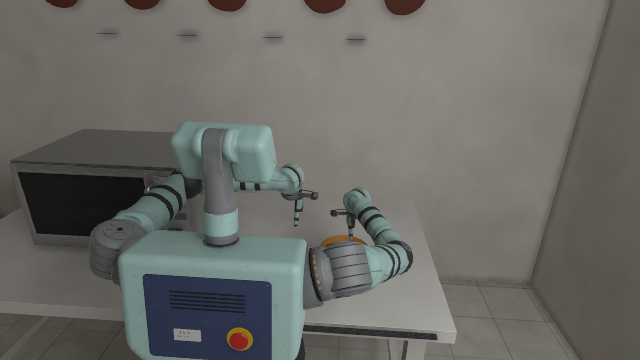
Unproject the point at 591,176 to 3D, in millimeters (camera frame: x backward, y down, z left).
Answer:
(-1972, -18, -1387)

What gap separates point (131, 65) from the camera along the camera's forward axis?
2.175 metres

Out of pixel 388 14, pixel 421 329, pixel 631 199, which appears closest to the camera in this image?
pixel 421 329

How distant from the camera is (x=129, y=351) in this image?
199.2 centimetres

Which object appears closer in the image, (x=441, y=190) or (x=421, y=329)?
(x=421, y=329)

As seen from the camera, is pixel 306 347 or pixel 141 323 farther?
pixel 306 347

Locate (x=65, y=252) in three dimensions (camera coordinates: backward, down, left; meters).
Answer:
(-1.515, 0.285, 0.999)

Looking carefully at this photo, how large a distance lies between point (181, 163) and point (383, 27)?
160.5cm

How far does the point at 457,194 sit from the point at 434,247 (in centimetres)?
39.5

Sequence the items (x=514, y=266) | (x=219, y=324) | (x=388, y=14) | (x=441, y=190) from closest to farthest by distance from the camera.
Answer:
(x=219, y=324)
(x=388, y=14)
(x=441, y=190)
(x=514, y=266)

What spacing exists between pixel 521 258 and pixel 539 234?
196 mm

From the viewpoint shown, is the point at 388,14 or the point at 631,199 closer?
the point at 631,199

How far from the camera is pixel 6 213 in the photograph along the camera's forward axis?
2.632 metres

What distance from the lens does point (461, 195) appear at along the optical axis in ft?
7.701

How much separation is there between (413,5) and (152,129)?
1625 millimetres

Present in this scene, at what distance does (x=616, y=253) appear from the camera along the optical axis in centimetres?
177.0

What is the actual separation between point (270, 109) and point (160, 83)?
2.109ft

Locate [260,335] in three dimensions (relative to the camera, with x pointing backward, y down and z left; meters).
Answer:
(-0.688, 0.277, 0.106)

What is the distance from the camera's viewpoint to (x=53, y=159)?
144.6 centimetres

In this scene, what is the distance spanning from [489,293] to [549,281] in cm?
35.0

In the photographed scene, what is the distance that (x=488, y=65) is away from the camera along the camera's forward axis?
2.044 meters

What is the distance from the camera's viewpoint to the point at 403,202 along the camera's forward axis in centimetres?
197.9

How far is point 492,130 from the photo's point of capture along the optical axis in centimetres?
217.8
